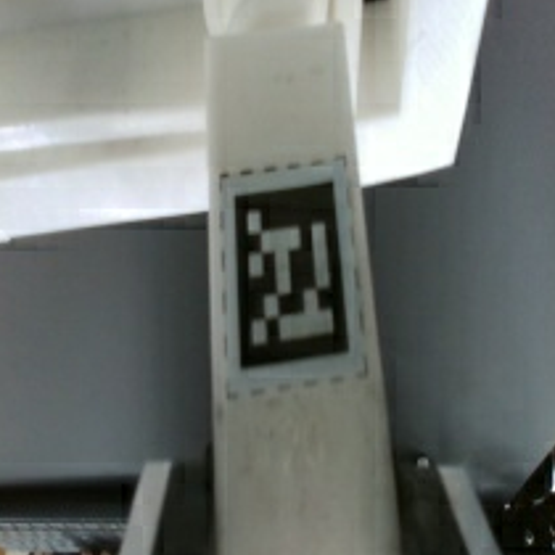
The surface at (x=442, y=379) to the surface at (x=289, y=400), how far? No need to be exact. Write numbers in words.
Ten inches
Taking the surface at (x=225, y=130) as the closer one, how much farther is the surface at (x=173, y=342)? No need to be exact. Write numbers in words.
Eight inches
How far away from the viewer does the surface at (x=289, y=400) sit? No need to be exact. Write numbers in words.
Three inches
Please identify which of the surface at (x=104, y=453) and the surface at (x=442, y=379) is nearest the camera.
The surface at (x=442, y=379)
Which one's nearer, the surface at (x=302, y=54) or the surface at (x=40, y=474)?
The surface at (x=302, y=54)
